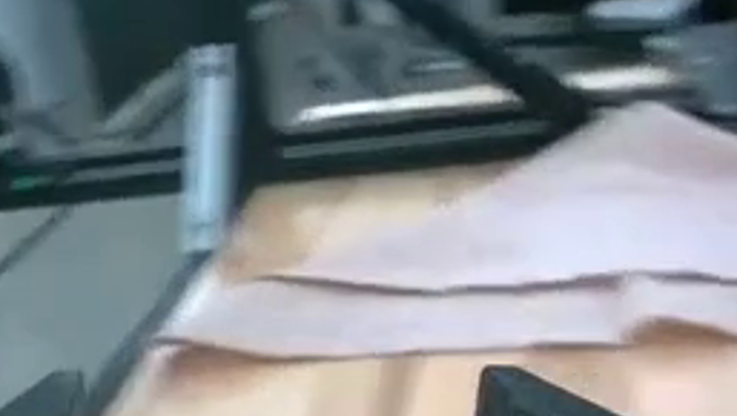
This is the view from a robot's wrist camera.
measured depth of the point at [706, 334] (centimetres)	42.7
the point at [526, 15] camera depth (centimetres)	100.1
estimated 3D distance, the point at [18, 15] to the point at [566, 342] (centimetres)	368.6
measured depth of the point at [47, 44] (centimetres)	376.4
depth of the point at [18, 15] (centimetres)	367.7
d(the point at [47, 44], the point at [130, 405]) (centimetres)	363.7
